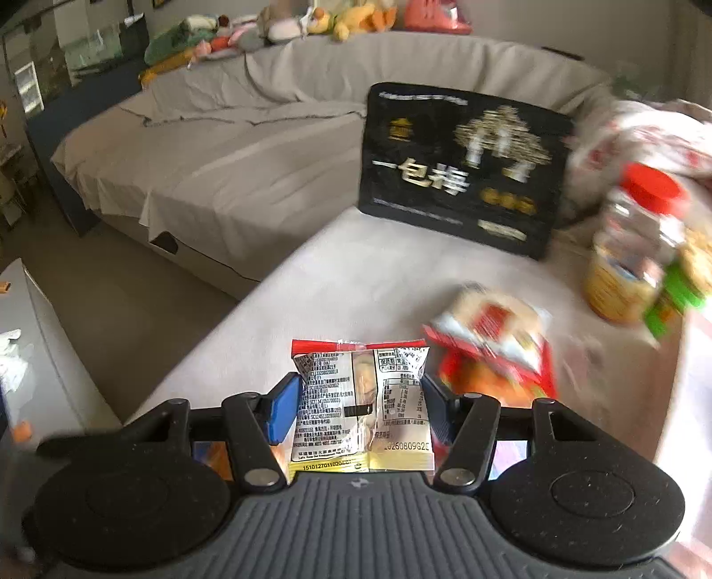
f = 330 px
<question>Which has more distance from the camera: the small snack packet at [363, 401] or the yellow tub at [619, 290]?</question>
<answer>The yellow tub is the more distant one.</answer>
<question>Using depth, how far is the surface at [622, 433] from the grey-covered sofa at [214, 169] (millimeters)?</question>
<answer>Roughly 936 millimetres in a straight line.</answer>
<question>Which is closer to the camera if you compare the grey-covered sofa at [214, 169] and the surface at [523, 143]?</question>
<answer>Going with the surface at [523, 143].</answer>
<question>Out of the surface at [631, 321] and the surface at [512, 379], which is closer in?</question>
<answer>Pretty sure it's the surface at [512, 379].</answer>
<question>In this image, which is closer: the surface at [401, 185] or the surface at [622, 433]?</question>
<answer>The surface at [622, 433] is closer.</answer>
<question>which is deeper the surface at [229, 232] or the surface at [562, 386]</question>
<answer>It's the surface at [229, 232].</answer>
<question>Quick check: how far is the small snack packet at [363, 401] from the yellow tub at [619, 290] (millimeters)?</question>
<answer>Straight line: 276 millimetres.</answer>
